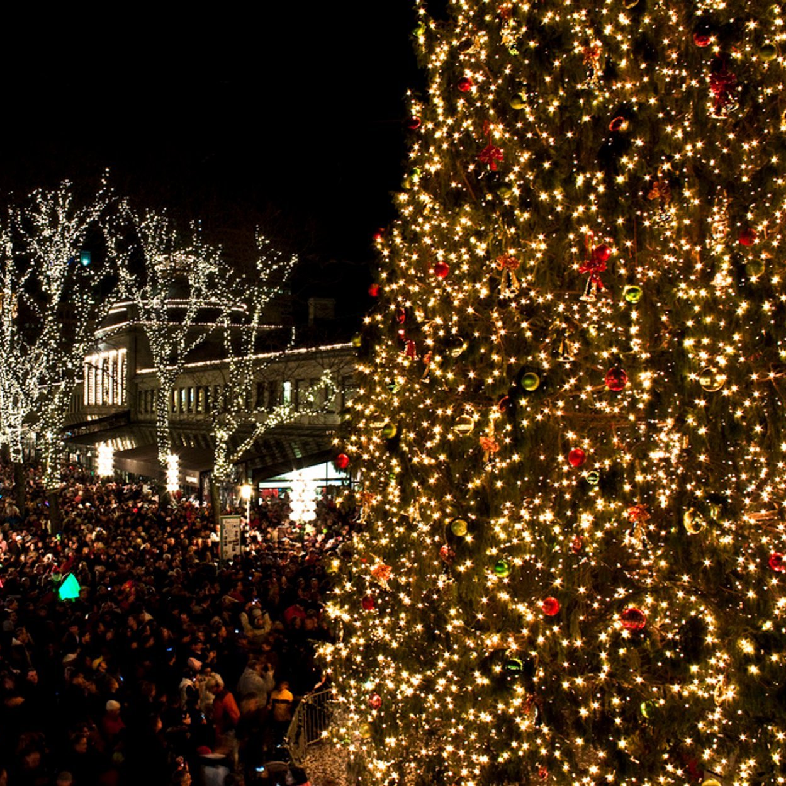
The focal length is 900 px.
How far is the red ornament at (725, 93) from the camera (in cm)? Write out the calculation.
Edge pixels: (722, 71), (722, 113)
Physical size ≈ 26.4 cm
Apparent size = 113 − 71 = 42 px
Distance = focal length × physical size ÷ apparent size = 900 × 26.4 ÷ 42 = 565.7 cm
